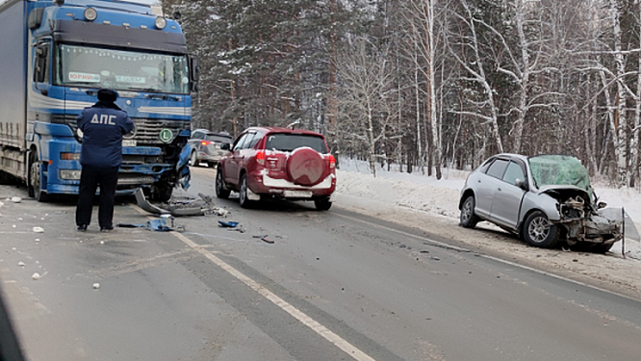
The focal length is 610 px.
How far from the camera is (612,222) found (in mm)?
10504

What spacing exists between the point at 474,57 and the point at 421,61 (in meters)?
2.96

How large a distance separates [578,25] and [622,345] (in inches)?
1101

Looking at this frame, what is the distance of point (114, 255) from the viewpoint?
7.76 metres

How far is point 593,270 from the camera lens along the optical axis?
348 inches

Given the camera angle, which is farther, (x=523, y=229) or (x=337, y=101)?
(x=337, y=101)

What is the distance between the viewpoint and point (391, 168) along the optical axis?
1631 inches

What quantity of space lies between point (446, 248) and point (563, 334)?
14.1ft

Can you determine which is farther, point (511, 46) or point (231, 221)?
point (511, 46)

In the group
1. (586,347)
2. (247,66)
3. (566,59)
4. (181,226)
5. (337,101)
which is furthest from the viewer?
(247,66)

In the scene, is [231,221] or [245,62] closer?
[231,221]

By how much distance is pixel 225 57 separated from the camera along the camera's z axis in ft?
135

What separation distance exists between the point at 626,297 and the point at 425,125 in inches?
1177

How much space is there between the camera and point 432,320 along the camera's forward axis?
228 inches

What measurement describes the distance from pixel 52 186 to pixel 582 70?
62.9ft

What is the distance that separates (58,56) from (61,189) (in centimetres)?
251

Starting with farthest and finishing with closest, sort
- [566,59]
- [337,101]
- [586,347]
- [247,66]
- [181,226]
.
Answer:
[247,66], [337,101], [566,59], [181,226], [586,347]

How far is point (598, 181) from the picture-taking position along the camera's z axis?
1052 inches

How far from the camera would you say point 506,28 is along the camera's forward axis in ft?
105

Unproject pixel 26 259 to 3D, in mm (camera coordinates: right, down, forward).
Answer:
(-3496, 938, 7273)

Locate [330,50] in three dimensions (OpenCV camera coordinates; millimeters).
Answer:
(552, -7121, 33607)

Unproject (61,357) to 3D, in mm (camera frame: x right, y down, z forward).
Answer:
(-1853, 1265, 4382)

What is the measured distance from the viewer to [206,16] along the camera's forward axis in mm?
47091
